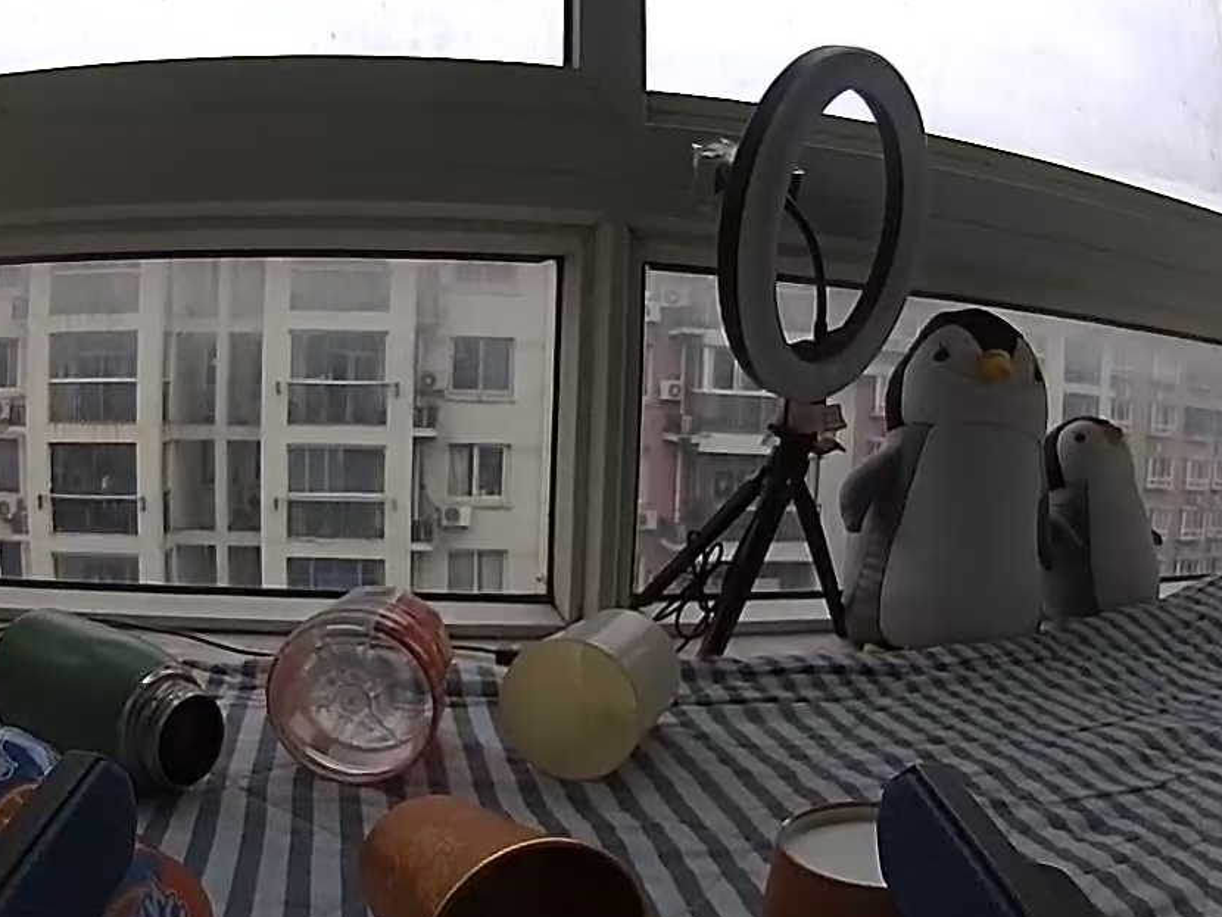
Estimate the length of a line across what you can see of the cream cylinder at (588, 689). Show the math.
True size ≈ 6.9 cm
Edges: (537, 644), (643, 736)
Size in the image = √((643 - 537)² + (736 - 644)²) = 140 px
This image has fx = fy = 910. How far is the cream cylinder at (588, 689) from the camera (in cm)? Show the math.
Distance from the camera = focal length · true size / size in the image = 910 · 6.9 / 140 = 44.9 cm
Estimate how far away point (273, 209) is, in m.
0.66
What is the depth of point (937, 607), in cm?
66.3
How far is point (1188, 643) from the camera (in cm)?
57.8
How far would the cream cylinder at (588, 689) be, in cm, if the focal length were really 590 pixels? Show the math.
Distance from the camera = focal length · true size / size in the image = 590 · 6.9 / 140 = 29.1 cm
